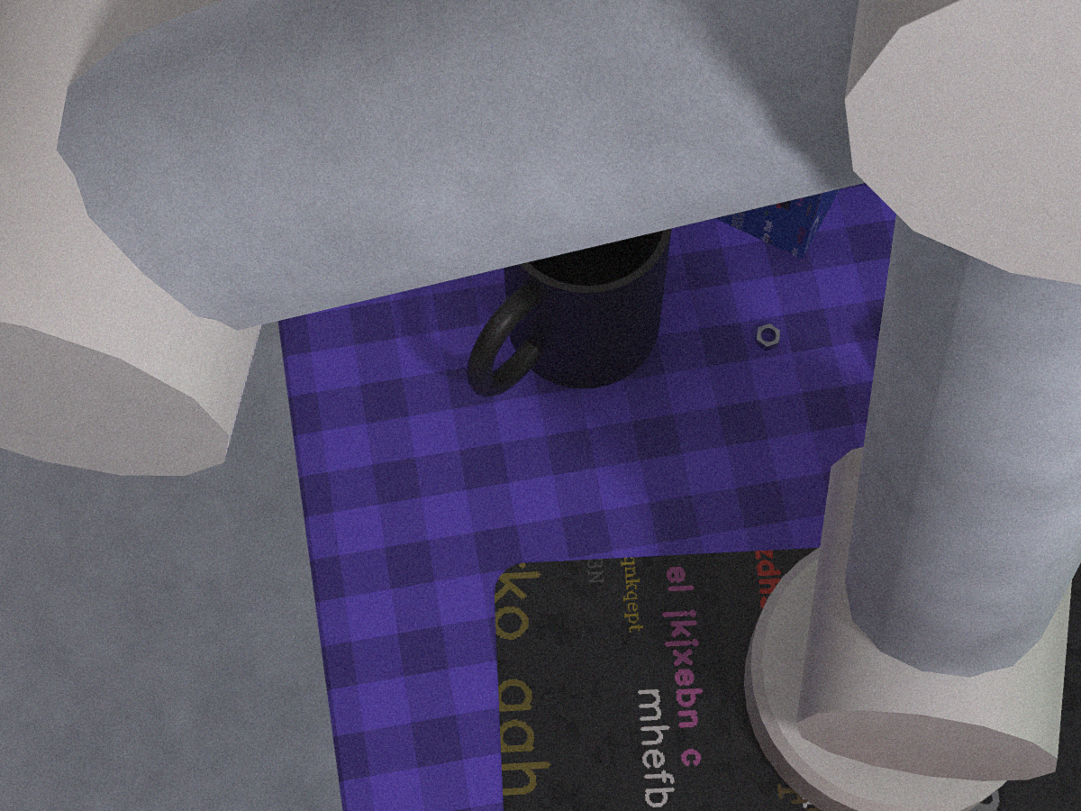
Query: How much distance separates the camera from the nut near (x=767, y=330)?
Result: 77.2 centimetres
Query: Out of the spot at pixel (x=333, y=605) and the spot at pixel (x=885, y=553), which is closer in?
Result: The spot at pixel (x=885, y=553)
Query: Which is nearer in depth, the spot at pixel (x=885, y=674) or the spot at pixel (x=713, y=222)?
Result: The spot at pixel (x=885, y=674)
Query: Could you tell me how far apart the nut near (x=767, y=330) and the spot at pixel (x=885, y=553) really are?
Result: 28.5 centimetres
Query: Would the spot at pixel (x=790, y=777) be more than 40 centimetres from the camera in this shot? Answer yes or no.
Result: Yes
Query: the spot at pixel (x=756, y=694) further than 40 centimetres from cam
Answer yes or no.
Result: Yes
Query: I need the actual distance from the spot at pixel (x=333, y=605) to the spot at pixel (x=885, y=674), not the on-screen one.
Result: 25.4 centimetres
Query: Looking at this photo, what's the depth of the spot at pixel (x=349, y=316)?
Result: 78.0 centimetres
